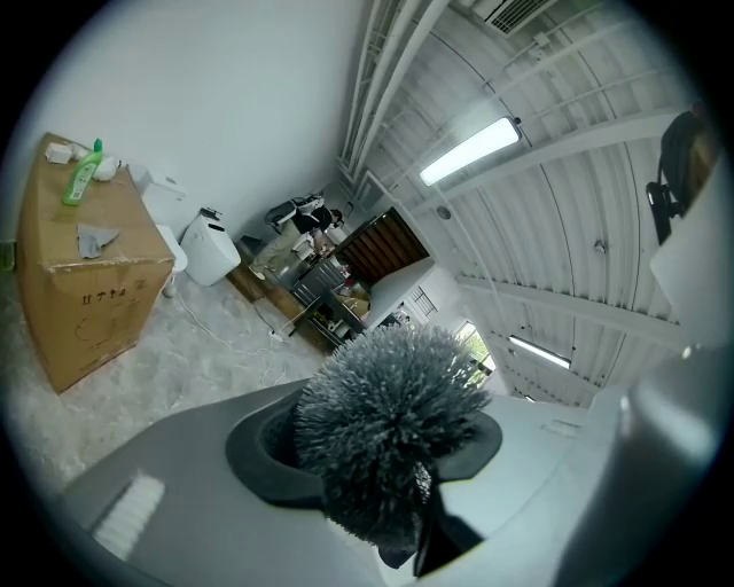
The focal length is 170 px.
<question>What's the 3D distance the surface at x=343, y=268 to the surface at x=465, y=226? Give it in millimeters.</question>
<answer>2135 millimeters</answer>
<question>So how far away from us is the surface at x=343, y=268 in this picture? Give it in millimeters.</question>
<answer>3148 millimeters</answer>
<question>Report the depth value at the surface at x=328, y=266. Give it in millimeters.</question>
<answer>2809 millimeters</answer>
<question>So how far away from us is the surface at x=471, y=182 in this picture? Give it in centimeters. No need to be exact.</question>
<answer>142 centimeters</answer>
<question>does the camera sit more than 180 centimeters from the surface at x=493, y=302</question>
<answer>yes</answer>
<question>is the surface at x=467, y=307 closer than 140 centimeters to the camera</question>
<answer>no</answer>
